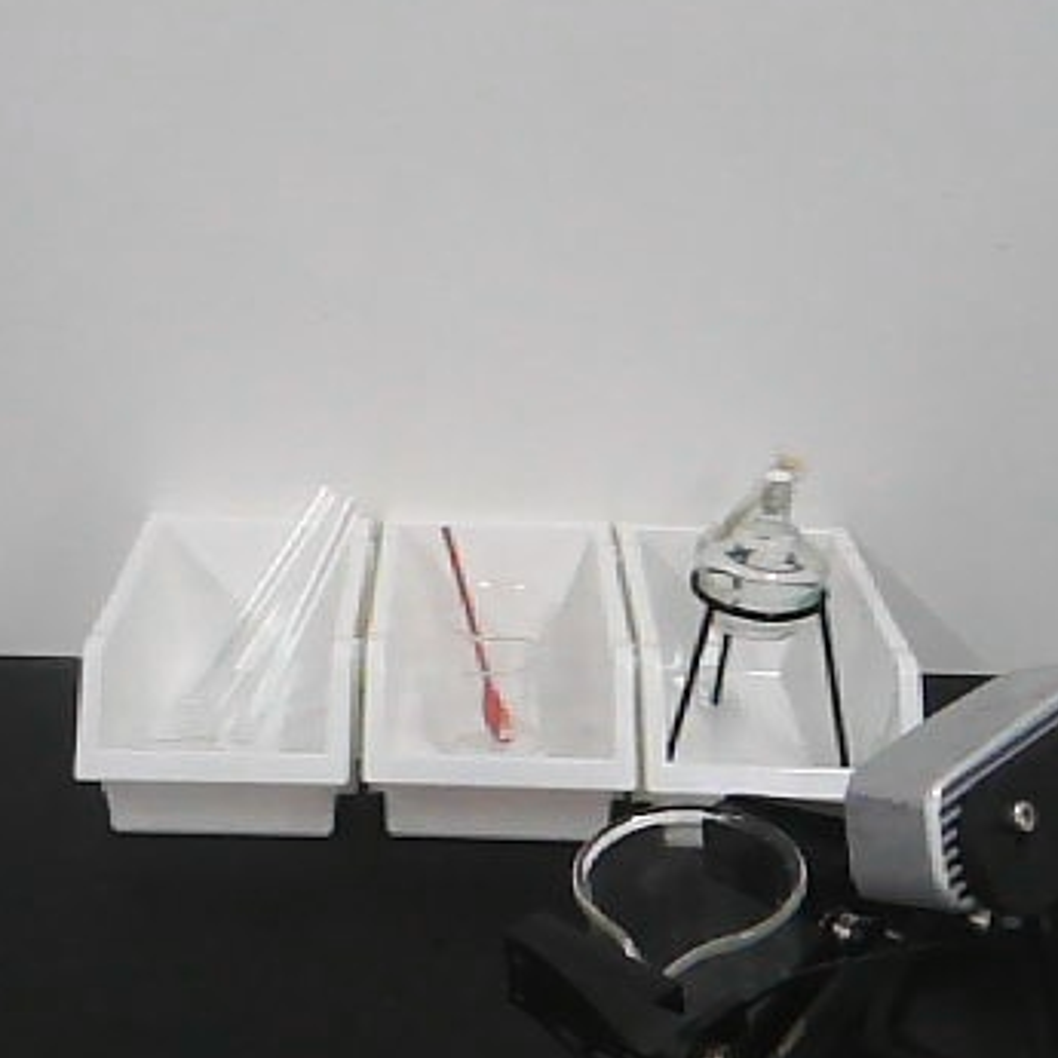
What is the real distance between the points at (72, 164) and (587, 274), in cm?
32.9
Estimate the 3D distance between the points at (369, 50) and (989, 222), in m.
0.399
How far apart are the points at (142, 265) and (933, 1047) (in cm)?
77.7
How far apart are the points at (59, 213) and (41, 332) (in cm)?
7.9
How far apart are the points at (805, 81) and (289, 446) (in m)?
0.397
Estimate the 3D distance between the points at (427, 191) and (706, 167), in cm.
17.3
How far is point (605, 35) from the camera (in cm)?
90.0
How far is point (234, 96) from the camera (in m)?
0.920
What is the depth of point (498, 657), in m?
1.028
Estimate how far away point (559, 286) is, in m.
0.959
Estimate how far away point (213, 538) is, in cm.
102.8
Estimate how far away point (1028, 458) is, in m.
1.008
